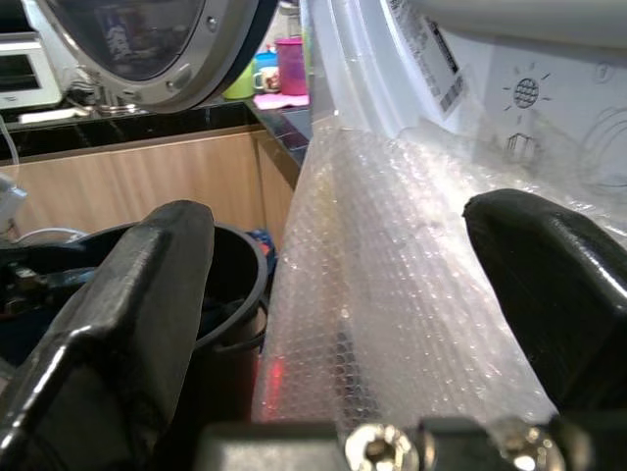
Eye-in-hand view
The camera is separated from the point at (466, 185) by 16.8 cm.
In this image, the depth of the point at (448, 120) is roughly 18.9 cm.
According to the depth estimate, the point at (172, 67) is 34.8 cm from the camera.
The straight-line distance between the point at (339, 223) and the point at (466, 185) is 10.7 cm.
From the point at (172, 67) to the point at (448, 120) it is 26.2 cm.
